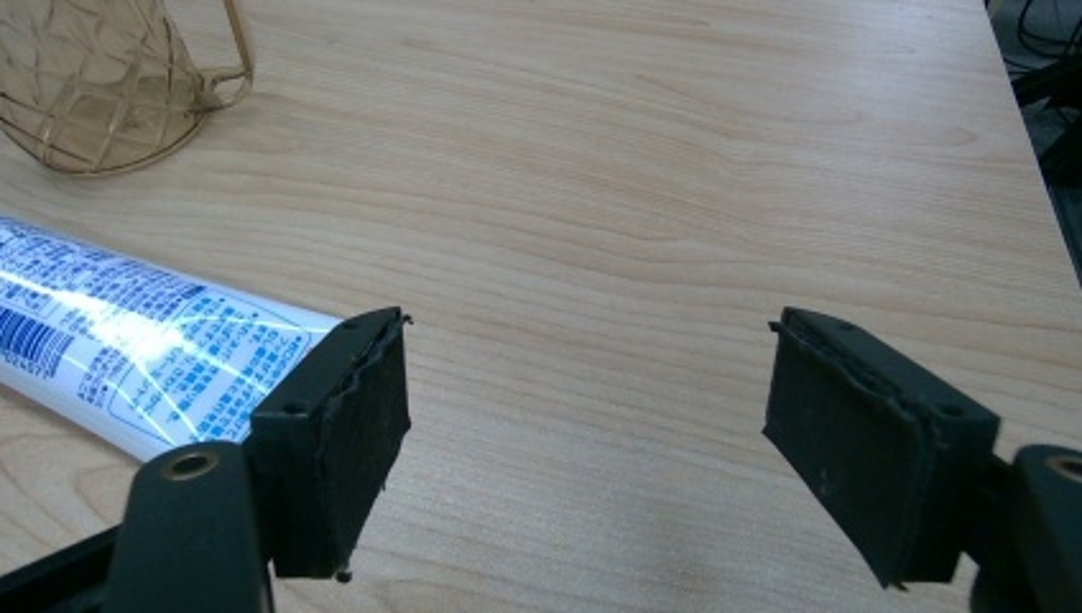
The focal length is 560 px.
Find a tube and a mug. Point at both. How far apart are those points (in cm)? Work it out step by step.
Tube: pixel (151, 351), depth ≈ 14.1 cm
Mug: pixel (111, 98), depth ≈ 20.1 cm
Offset across the image ≈ 10.4 cm
Depth offset = 20.1 − 14.1 = 6.0 cm
Total distance = √(offset across the image² + depth offset²) = √(10.4² + 6.0²) = 12.0 cm
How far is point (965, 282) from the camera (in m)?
0.180
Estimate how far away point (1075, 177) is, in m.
1.004
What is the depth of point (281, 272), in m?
0.186
